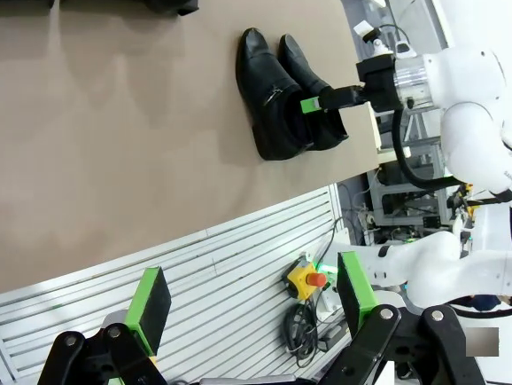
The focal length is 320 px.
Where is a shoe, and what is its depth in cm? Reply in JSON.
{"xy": [273, 96], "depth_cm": 56.4}
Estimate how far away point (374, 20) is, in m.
3.394
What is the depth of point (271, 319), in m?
0.792
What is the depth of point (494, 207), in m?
2.200
